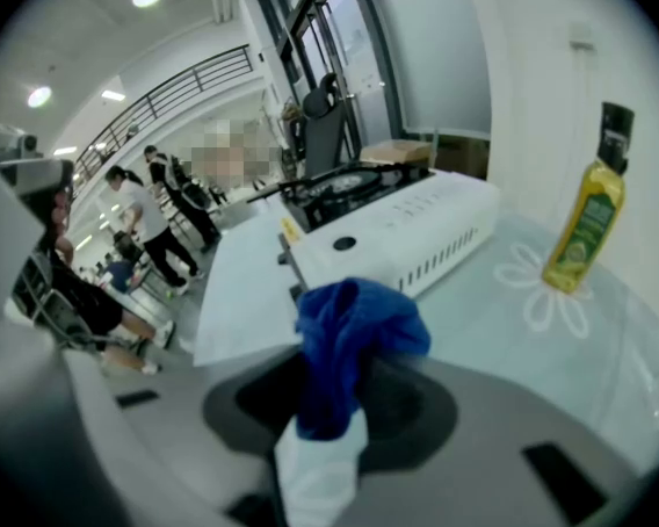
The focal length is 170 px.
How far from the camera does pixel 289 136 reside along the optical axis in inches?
92.82

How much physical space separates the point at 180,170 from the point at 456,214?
9.795ft

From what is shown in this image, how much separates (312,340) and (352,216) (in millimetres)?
131

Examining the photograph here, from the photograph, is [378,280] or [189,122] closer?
[378,280]

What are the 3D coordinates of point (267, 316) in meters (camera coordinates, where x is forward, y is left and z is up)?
(0.224, 0.084, -0.072)

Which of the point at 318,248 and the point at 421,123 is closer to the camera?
the point at 318,248

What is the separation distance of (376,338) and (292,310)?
14.6 cm

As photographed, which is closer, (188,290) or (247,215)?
(188,290)

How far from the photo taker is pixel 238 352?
0.629 ft

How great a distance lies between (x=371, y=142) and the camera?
1.727m

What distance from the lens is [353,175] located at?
0.287m

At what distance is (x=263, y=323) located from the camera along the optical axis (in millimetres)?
216

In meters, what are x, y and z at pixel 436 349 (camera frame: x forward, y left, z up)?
(0.135, -0.097, -0.079)

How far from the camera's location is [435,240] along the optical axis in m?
0.138

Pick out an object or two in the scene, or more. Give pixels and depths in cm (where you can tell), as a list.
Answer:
- bunched blue cloth [347, 340]: 9.0 cm
- yellow oil bottle [585, 229]

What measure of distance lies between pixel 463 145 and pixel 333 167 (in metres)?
1.251

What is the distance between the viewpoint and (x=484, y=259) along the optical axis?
0.609 feet

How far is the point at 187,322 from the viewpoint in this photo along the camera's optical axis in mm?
1379
